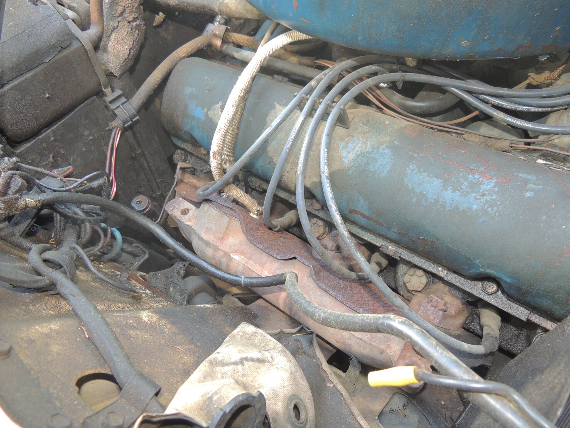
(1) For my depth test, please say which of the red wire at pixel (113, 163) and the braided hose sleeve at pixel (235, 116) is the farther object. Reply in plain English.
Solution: The red wire, by depth.
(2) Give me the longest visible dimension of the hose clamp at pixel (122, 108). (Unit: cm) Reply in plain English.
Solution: It's 5.7 cm long.
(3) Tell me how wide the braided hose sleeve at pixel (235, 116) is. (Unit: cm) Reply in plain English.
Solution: 2.3 cm
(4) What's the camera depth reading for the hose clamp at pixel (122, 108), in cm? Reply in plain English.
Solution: 68.0 cm.
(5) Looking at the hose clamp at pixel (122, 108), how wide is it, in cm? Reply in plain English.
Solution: 2.8 cm, roughly.
